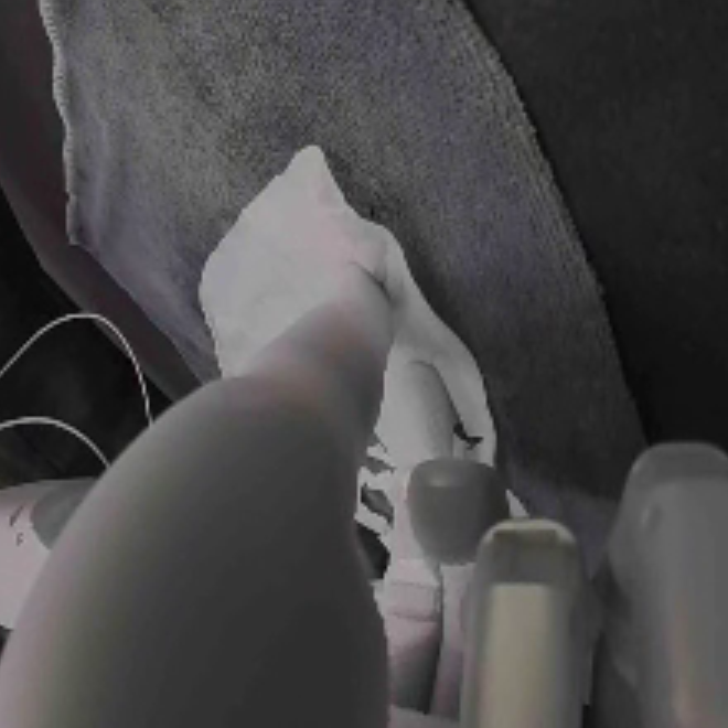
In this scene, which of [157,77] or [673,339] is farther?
[157,77]

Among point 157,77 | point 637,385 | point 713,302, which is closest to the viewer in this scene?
point 713,302

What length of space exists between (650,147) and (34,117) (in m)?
0.277

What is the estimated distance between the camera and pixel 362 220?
0.397ft

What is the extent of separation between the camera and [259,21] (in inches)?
3.74

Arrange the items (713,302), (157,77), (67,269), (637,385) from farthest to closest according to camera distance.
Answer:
1. (67,269)
2. (157,77)
3. (637,385)
4. (713,302)

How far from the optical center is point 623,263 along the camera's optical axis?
0.084 metres

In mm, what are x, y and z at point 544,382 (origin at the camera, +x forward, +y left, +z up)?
(116, -48, -2)

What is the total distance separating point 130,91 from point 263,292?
3.21 inches

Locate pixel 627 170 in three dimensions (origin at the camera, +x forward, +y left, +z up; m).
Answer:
(0.073, -0.046, 0.030)

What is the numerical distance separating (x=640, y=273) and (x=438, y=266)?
49 millimetres

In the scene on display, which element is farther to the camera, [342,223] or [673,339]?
[342,223]

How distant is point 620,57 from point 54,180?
1.026ft

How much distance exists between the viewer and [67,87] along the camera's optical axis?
0.498 ft

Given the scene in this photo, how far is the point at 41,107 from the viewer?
0.630ft

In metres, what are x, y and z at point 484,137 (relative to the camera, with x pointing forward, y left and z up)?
(0.086, -0.024, 0.037)

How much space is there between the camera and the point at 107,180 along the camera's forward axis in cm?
19.2

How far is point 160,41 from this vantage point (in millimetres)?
113

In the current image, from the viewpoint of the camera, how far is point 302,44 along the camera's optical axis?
0.094 meters

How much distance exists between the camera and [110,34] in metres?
0.120

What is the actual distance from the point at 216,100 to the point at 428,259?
0.229ft

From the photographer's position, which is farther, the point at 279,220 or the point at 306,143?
the point at 279,220

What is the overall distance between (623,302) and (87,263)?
38.6 cm
